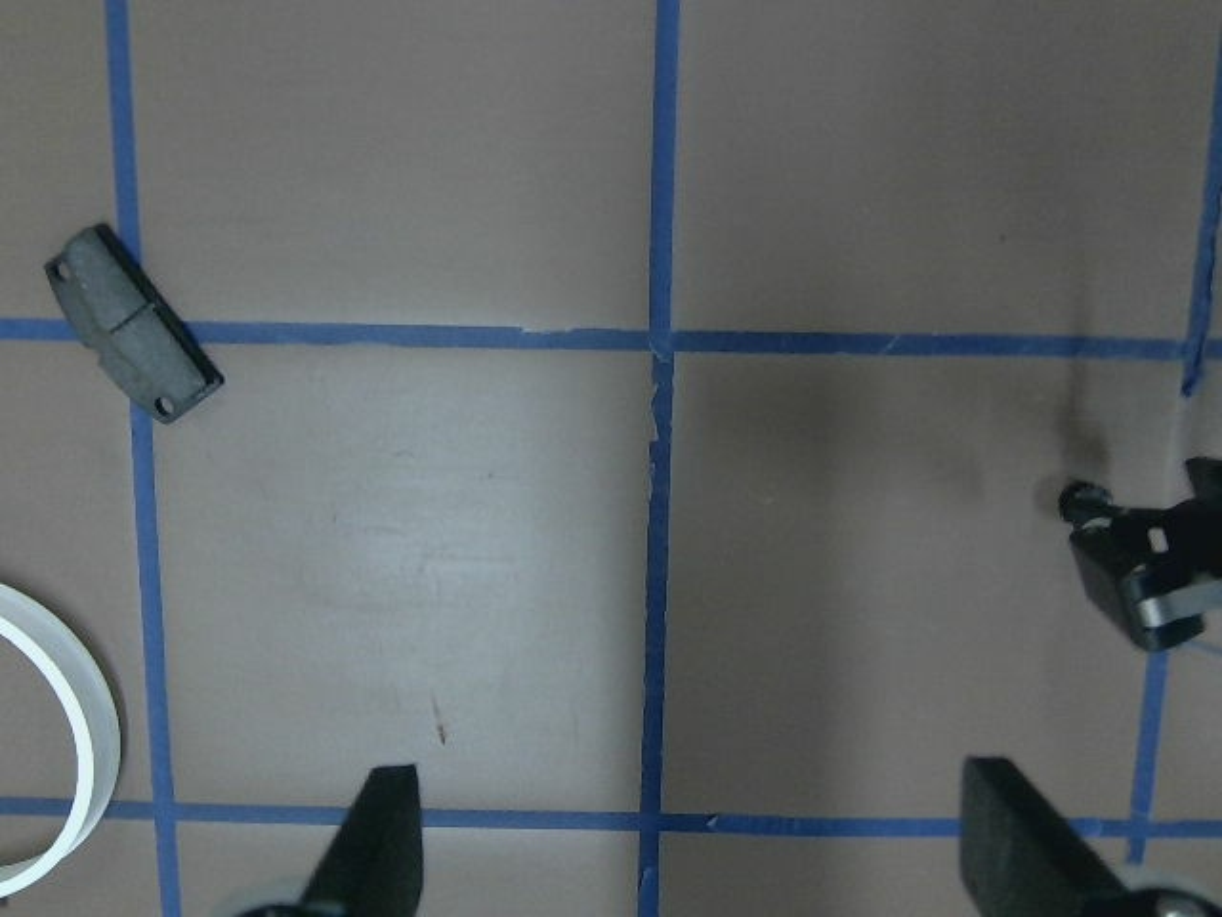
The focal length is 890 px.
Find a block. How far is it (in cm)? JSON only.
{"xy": [128, 327], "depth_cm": 39.3}
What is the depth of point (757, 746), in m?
0.434
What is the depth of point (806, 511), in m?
0.416
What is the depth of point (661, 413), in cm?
40.9
